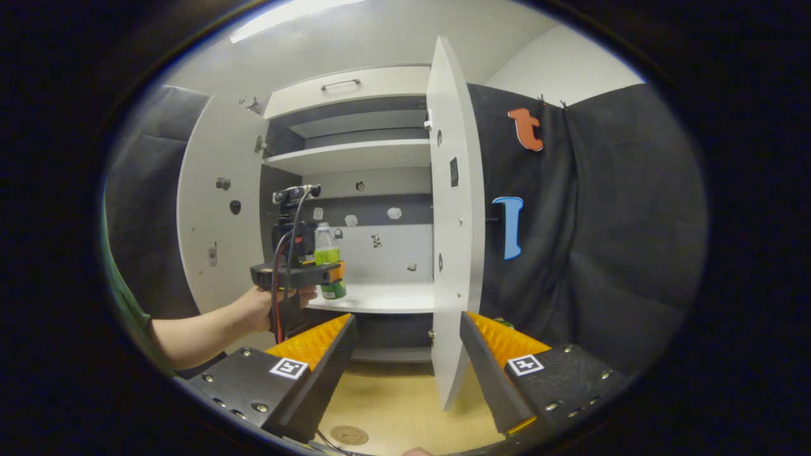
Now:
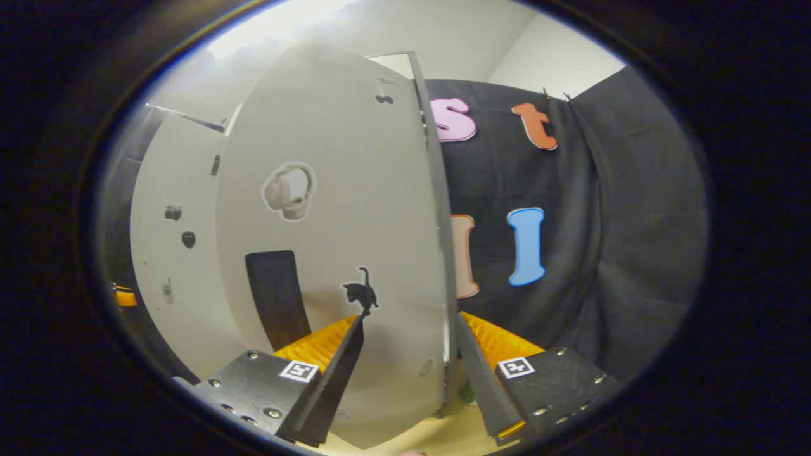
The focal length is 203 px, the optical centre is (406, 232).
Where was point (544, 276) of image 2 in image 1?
[520, 255]
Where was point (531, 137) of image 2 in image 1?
[520, 139]
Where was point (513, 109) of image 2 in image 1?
[509, 113]
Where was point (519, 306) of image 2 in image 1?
[499, 281]
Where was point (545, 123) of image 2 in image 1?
[535, 127]
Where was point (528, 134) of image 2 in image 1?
[518, 136]
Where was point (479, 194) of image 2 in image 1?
hidden
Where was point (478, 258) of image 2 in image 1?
hidden
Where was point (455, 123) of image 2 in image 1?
hidden
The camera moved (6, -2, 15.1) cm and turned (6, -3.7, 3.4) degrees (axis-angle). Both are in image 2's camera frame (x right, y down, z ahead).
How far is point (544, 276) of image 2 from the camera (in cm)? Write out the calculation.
In image 1: (520, 255)
Lens distortion: too large to triangulate
Estimated depth ≈ 65.1 cm
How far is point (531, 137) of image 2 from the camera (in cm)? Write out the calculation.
In image 1: (520, 139)
Lens distortion: too large to triangulate
Estimated depth ≈ 61.7 cm
